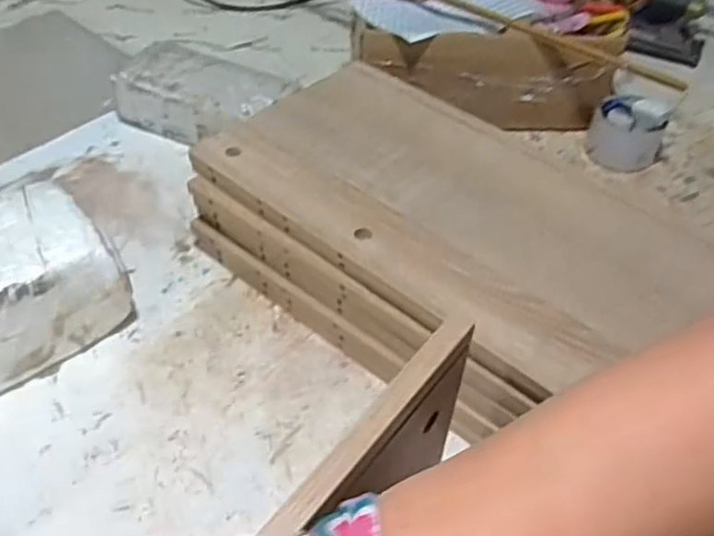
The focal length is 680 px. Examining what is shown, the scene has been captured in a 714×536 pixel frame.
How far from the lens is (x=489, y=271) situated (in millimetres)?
540

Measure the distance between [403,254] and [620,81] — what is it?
59.3 cm

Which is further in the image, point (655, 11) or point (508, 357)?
point (655, 11)

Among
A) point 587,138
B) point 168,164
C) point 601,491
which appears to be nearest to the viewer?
point 601,491

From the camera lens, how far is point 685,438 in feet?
0.638

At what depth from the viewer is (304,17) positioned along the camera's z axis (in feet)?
3.619

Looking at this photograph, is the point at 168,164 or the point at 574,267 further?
the point at 168,164

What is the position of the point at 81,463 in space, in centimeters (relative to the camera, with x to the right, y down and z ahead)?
(-21.6, 15.4, 52.7)

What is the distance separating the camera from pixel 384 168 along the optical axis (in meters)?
0.627

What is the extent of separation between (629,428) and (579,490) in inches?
0.93

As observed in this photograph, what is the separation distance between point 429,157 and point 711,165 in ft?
1.489

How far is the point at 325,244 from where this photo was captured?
557 millimetres

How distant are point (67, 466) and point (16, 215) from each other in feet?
0.681

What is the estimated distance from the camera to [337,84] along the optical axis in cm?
73.0

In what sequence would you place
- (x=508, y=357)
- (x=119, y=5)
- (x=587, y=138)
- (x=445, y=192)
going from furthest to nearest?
1. (x=119, y=5)
2. (x=587, y=138)
3. (x=445, y=192)
4. (x=508, y=357)

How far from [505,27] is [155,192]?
46.7cm

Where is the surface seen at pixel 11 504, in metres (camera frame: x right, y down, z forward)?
(-0.259, 0.178, 0.503)

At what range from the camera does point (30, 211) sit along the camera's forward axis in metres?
0.569

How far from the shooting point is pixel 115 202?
2.463 ft

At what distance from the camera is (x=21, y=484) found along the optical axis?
51.3 cm

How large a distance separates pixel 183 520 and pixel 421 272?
0.853ft

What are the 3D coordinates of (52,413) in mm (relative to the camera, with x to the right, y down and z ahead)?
(-252, 122, 560)
